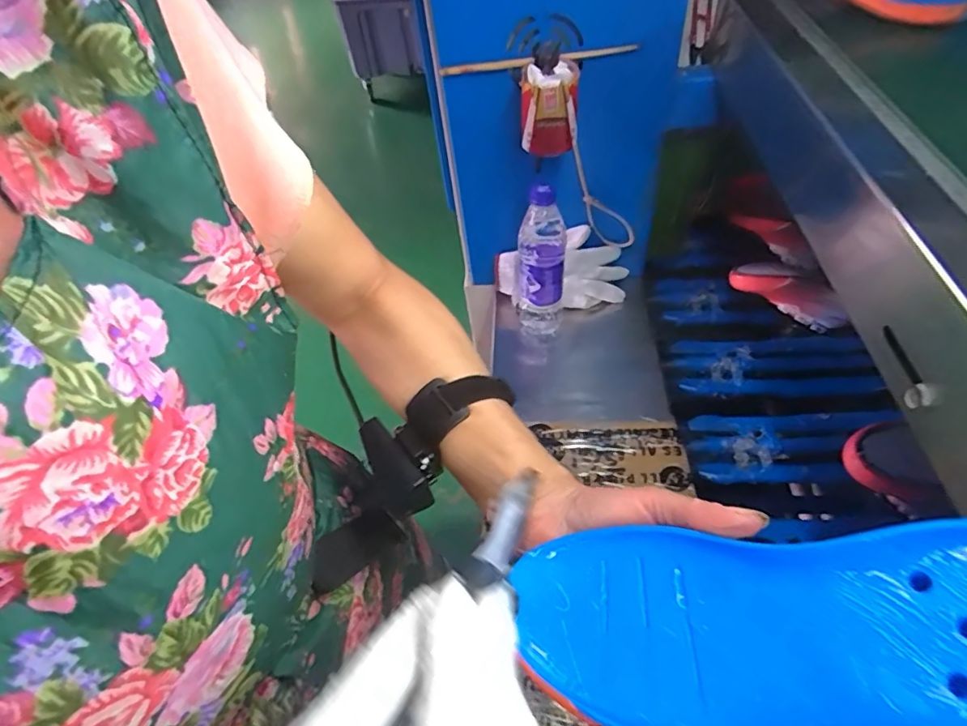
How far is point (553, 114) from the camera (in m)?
0.610
